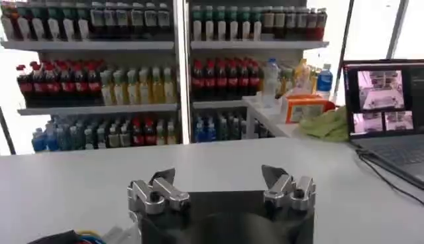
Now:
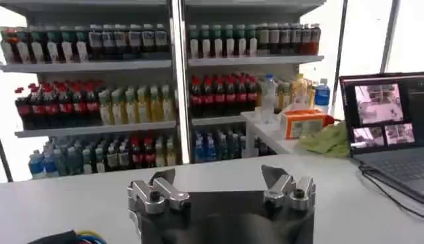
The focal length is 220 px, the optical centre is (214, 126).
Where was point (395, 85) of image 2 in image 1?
[399, 71]
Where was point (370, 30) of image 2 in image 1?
[379, 17]
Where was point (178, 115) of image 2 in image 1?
[179, 97]
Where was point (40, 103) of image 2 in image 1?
[42, 81]
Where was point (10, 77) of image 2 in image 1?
[11, 55]
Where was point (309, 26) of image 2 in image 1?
[316, 11]
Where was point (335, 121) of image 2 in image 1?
[336, 107]
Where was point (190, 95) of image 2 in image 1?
[192, 78]
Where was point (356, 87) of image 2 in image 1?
[359, 72]
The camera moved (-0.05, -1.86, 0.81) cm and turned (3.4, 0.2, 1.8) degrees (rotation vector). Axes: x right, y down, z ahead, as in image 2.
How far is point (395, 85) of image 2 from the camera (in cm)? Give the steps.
Same point in image 1: (399, 71)
Lens distortion: small
With the camera's turn undone = (399, 71) rotated by (-3.4, -0.2, -1.8) degrees = (394, 79)
Disparity in y = 79 − 85 = -6 px, too small to triangulate
Depth ≈ 69.2 cm
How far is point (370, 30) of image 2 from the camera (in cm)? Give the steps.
Same point in image 1: (379, 17)
Lens distortion: small
With the camera's turn undone = (379, 17) rotated by (-3.4, -0.2, -1.8) degrees = (370, 28)
Disparity in y = 28 − 30 = -2 px, too small to triangulate
Depth ≈ 209.6 cm
